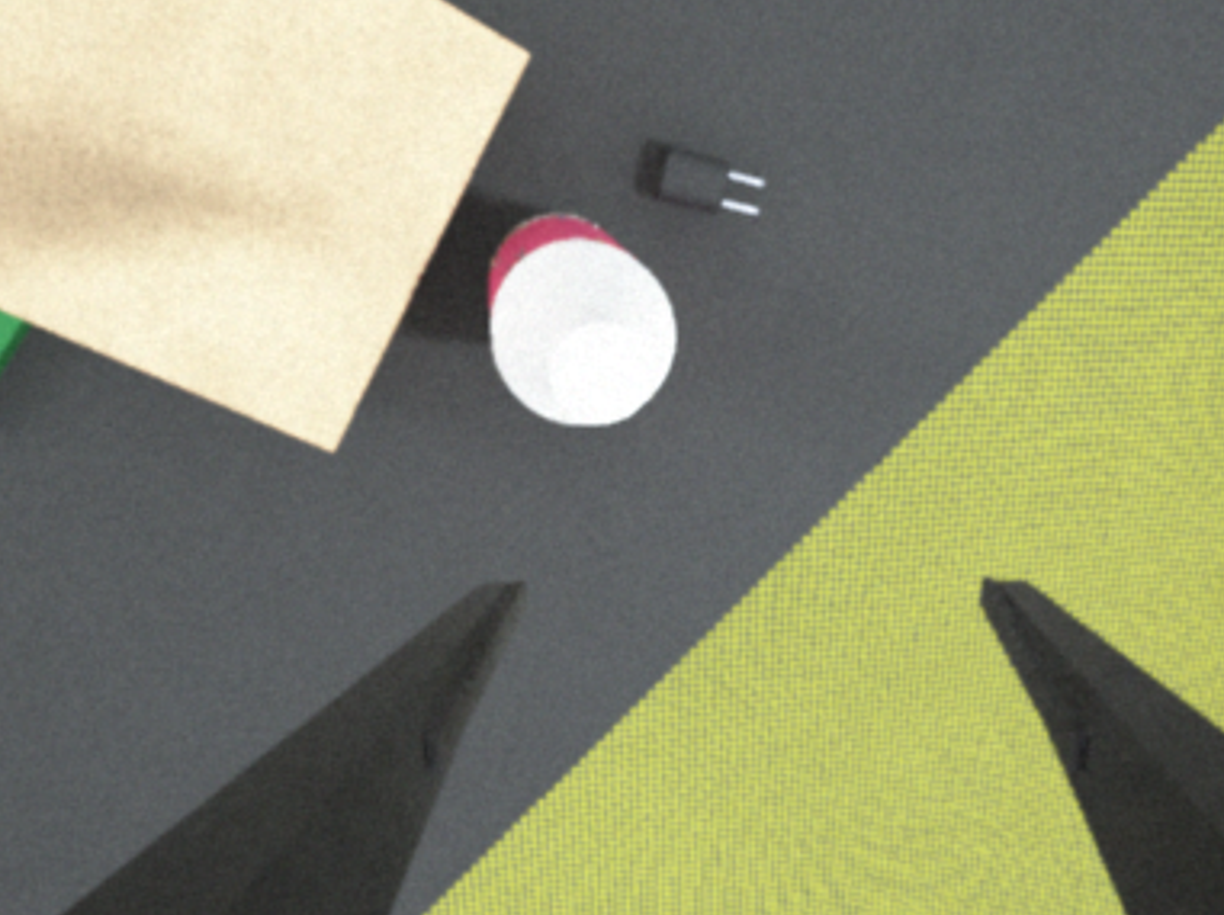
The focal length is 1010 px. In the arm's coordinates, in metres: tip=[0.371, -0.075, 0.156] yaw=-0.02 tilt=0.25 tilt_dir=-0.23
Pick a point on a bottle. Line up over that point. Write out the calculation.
Bottle: pixel (563, 300)
Spot straight below the gripper: (614, 353)
Error right in the image ≈ -0.011 m
Error up in the image ≈ 0.011 m
Image right, in the arm's axes = (cos(yaw), sin(yaw)) = (cos(-0.02), sin(-0.02)) = (1.000, -0.020)
Image up, in the arm's axes = (-sin(yaw), cos(yaw)) = (0.020, 1.000)
Move = error right × image right + error up × image up = -0.011 × (1.000, -0.020) + 0.011 × (0.020, 1.000) = (-0.011, 0.011) m
Target = tip + move = (0.371, -0.075) + (-0.011, 0.011) = (0.360, -0.064) m
Distance to move = √((-0.011)² + 0.011²) = 0.016 m
Lined up already (within 0.02 m)? 0.016 < 0.02, so yes
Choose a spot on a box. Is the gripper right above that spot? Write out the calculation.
Box: pixel (191, 123)
Spot straight below the gripper: (614, 353)
Error right in the image ≈ -0.130 m
Error up in the image ≈ 0.067 m
Image right, in the arm's axes = (cos(yaw), sin(yaw)) = (cos(-0.02), sin(-0.02)) = (1.000, -0.020)
Image up, in the arm's axes = (-sin(yaw), cos(yaw)) = (0.020, 1.000)
Move = error right × image right + error up × image up = -0.130 × (1.000, -0.020) + 0.067 × (0.020, 1.000) = (-0.129, 0.070) m
Target = tip + move = (0.371, -0.075) + (-0.129, 0.070) = (0.242, -0.005) m
Distance to move = √((-0.129)² + 0.070²) = 0.147 m
Lined up (within 0.02 m)? 0.147 ≥ 0.02, so no
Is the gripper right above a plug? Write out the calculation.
Plug: pixel (692, 181)
Spot straight below the gripper: (614, 353)
Error right in the image ≈ 0.056 m
Error up in the image ≈ 0.039 m
Image right, in the arm's axes = (cos(yaw), sin(yaw)) = (cos(-0.02), sin(-0.02)) = (1.000, -0.020)
Image up, in the arm's axes = (-sin(yaw), cos(yaw)) = (0.020, 1.000)
Move = error right × image right + error up × image up = 0.056 × (1.000, -0.020) + 0.039 × (0.020, 1.000) = (0.057, 0.038) m
Target = tip + move = (0.371, -0.075) + (0.057, 0.038) = (0.428, -0.037) m
Distance to move = √(0.057² + 0.038²) = 0.069 m
Lined up (within 0.02 m)? 0.069 ≥ 0.02, so no
